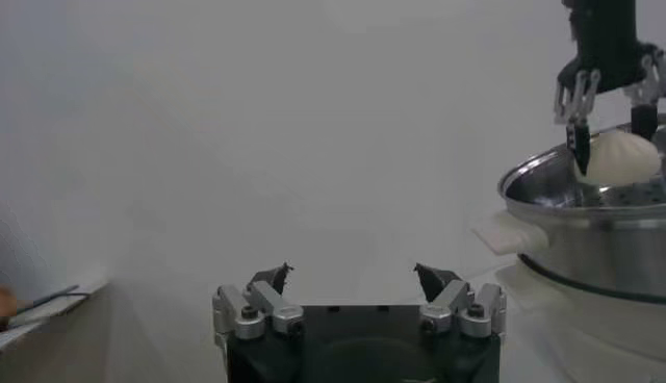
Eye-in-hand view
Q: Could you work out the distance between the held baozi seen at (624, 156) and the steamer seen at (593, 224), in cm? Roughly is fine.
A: roughly 14 cm
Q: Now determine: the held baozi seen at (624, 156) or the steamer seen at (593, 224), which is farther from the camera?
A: The held baozi is more distant.
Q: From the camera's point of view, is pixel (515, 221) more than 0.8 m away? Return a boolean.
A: False
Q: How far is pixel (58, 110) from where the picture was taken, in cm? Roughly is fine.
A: 60 cm, roughly.
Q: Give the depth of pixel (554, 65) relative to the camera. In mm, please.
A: I'd say 570 mm.
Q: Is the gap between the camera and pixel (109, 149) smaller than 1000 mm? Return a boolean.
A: True
